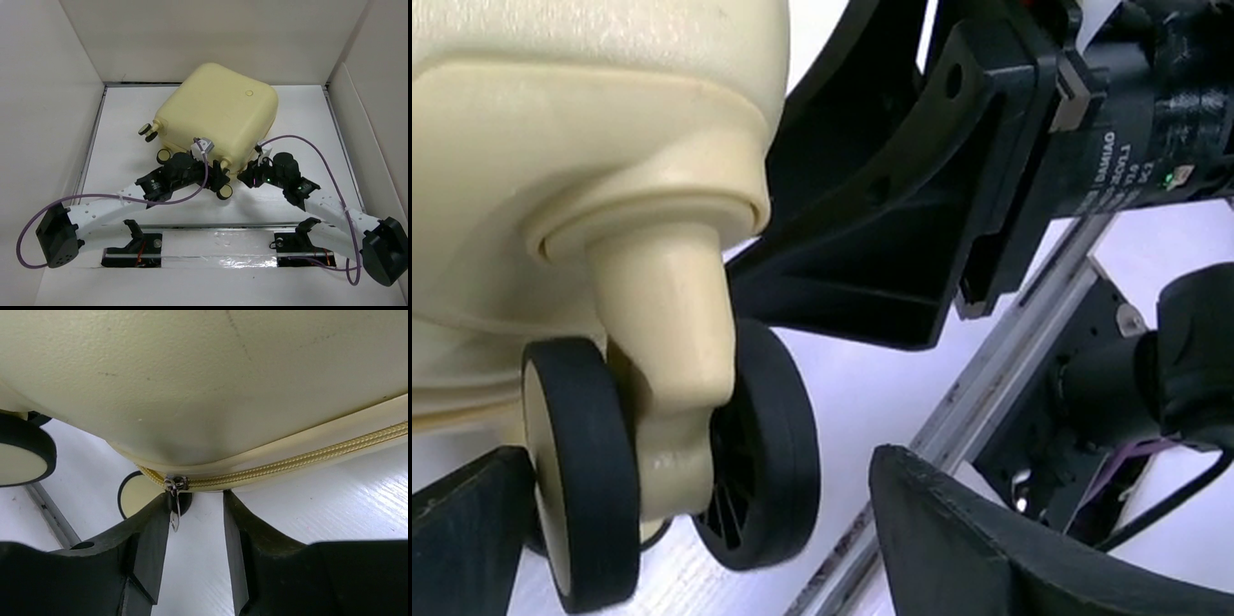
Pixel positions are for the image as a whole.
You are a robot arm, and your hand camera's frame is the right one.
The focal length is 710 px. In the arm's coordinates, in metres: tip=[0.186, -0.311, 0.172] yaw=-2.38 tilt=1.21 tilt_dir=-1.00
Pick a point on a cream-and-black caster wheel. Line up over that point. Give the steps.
Cream-and-black caster wheel: at (667, 462)
Where the gripper would land: (698, 458)
Error right in the picture: about -0.010 m
Error up in the picture: about -0.003 m
Picture right, in the arm's axes = (cos(yaw), sin(yaw)) = (cos(-2.38), sin(-2.38)) = (-0.724, -0.690)
Picture up, in the arm's axes = (-sin(yaw), cos(yaw)) = (0.690, -0.724)
Move = error right * picture right + error up * picture up = -0.010 * (-0.724, -0.690) + (-0.003) * (0.690, -0.724) = (0.005, 0.009) m
Target = tip + move = (0.186, -0.311) + (0.005, 0.009) = (0.191, -0.302) m
Length of the move = sqrt(0.005^2 + 0.009^2) = 0.010 m
Already lined up (within 0.02 m)? 0.010 < 0.02, so yes
